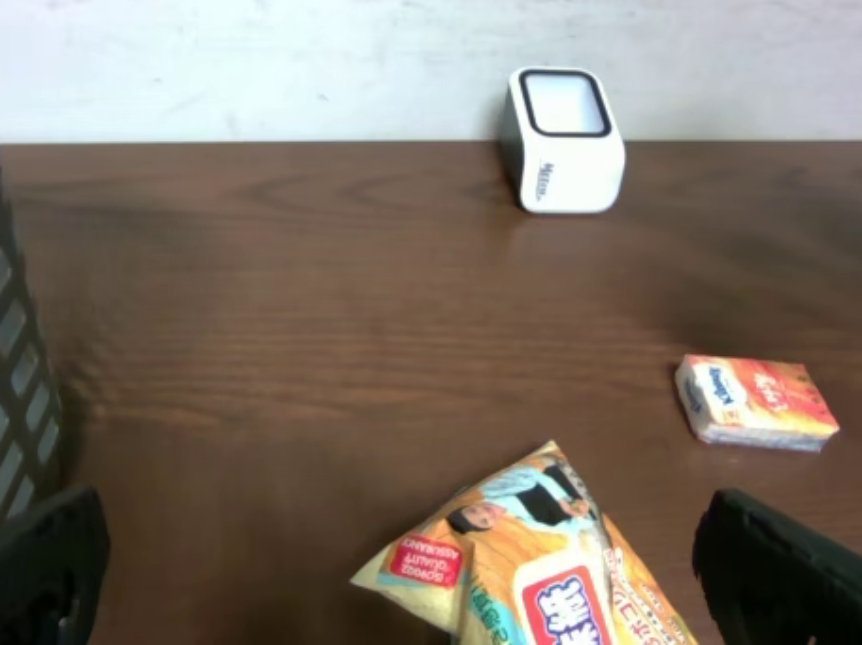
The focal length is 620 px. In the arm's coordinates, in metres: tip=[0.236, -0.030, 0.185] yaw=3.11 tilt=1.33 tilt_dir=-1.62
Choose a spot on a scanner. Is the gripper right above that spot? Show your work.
Scanner: at (568, 140)
Where the gripper would land: below the image
Error right in the image ≈ 0.141 m
Error up in the image ≈ 0.408 m
Image right, in the arm's axes = (cos(yaw), sin(yaw)) = (cos(3.11), sin(3.11)) = (-1.000, 0.032)
Image up, in the arm's axes = (-sin(yaw), cos(yaw)) = (-0.032, -1.000)
Move = error right * image right + error up * image up = 0.141 * (-1.000, 0.032) + 0.408 * (-0.032, -1.000) = (-0.154, -0.403) m
New position = tip + move = (0.236, -0.030) + (-0.154, -0.403) = (0.082, -0.433) m
Length of the move = sqrt((-0.154)^2 + (-0.403)^2) = 0.431 m
Lined up (within 0.02 m)? 0.431 >= 0.02, so no
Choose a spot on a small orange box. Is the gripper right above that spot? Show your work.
Small orange box: at (755, 400)
Where the gripper would land: below the image
Error right in the image ≈ 0.218 m
Error up in the image ≈ 0.185 m
Image right, in the arm's axes = (cos(yaw), sin(yaw)) = (cos(3.11), sin(3.11)) = (-1.000, 0.032)
Image up, in the arm's axes = (-sin(yaw), cos(yaw)) = (-0.032, -1.000)
Move = error right * image right + error up * image up = 0.218 * (-1.000, 0.032) + 0.185 * (-0.032, -1.000) = (-0.224, -0.178) m
New position = tip + move = (0.236, -0.030) + (-0.224, -0.178) = (0.012, -0.208) m
Length of the move = sqrt((-0.224)^2 + (-0.178)^2) = 0.286 m
Lined up (within 0.02 m)? 0.286 >= 0.02, so no
